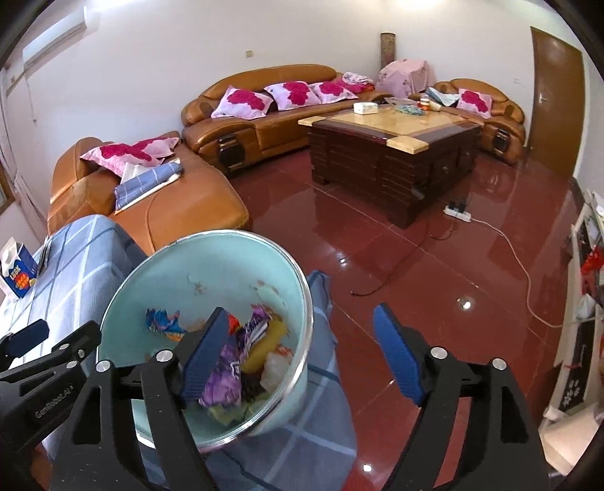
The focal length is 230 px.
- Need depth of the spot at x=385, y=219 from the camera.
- 117.2 centimeters
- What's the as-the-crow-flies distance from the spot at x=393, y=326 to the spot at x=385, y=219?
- 117.3 centimeters
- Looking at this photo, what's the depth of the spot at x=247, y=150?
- 170.8 centimeters
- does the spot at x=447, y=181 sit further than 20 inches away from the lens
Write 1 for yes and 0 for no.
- 1
